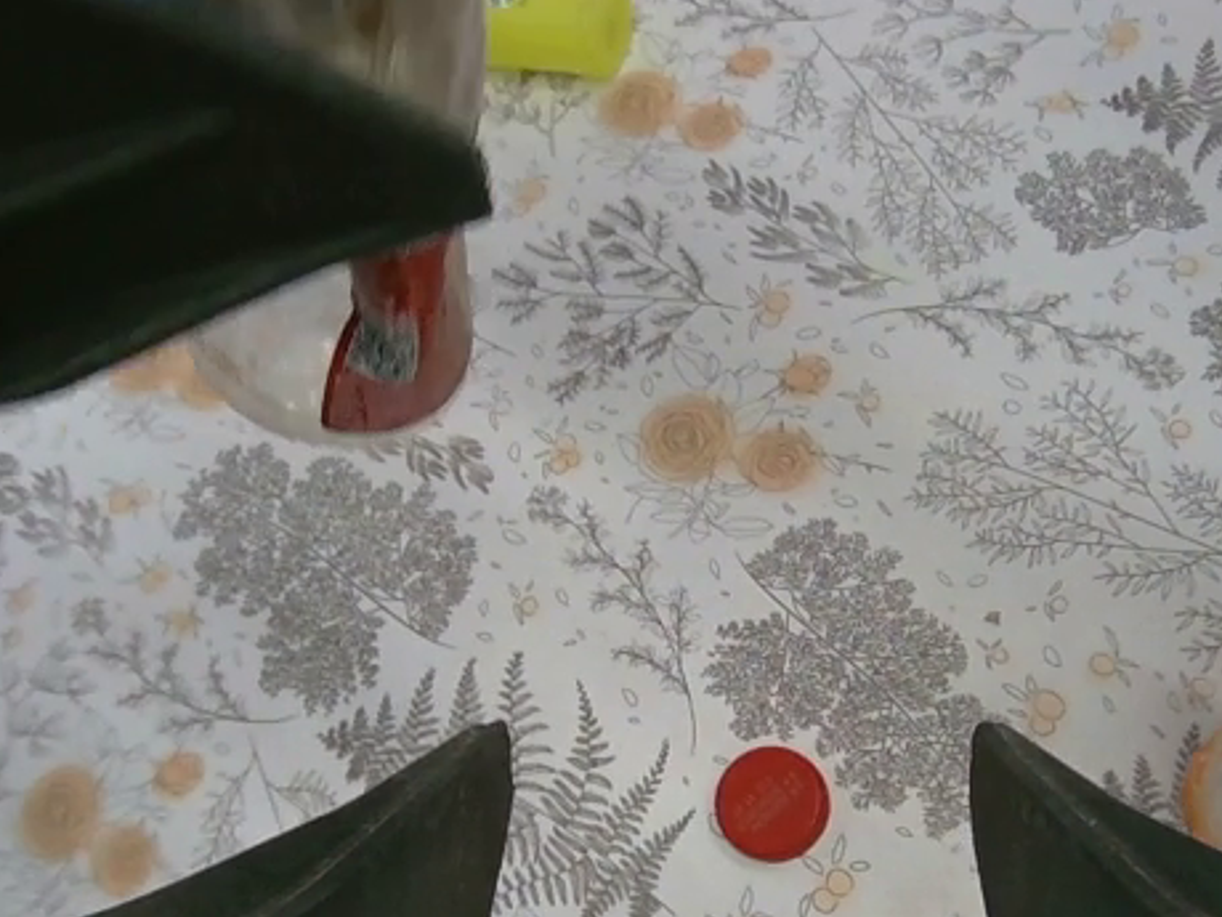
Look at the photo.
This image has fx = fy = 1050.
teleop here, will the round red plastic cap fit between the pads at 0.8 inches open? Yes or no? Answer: no
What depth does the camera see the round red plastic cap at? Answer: I'd estimate 14.4 inches.
